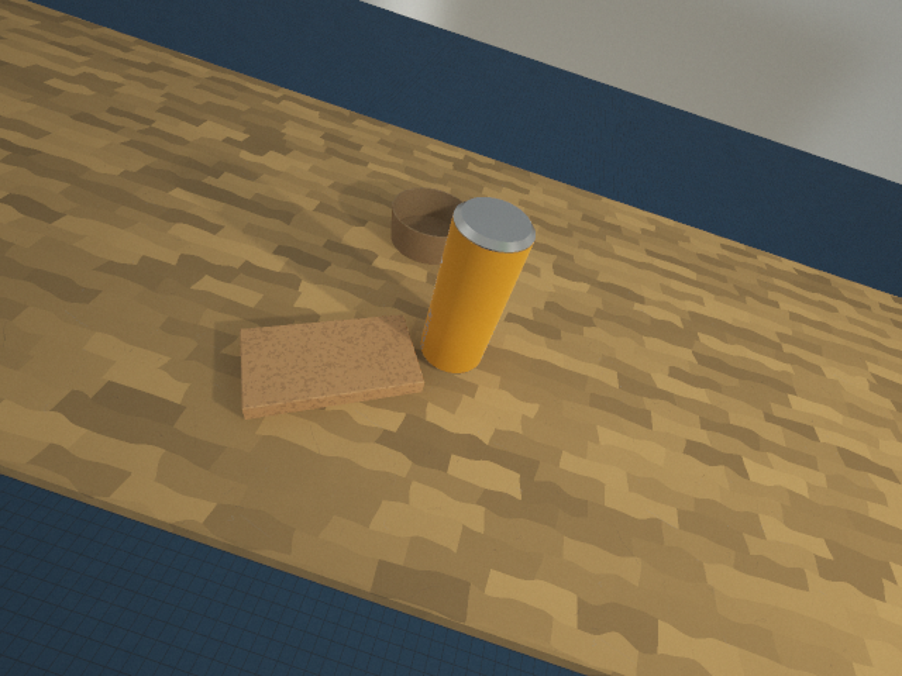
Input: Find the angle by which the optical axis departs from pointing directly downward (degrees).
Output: 41 degrees.
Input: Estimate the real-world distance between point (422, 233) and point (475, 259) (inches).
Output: 6.1 inches.
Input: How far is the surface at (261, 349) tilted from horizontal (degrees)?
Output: 0 degrees.
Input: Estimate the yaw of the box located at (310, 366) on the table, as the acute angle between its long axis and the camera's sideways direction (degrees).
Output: 18 degrees.
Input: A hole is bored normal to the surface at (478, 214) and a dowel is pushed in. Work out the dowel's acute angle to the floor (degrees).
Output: 90 degrees.
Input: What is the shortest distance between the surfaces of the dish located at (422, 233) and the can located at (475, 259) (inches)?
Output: 3.1 inches.
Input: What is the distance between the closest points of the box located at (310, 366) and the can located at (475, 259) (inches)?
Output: 0.4 inches.
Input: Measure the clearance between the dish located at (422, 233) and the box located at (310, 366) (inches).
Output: 3.4 inches.
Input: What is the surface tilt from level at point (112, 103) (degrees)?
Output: 0 degrees.
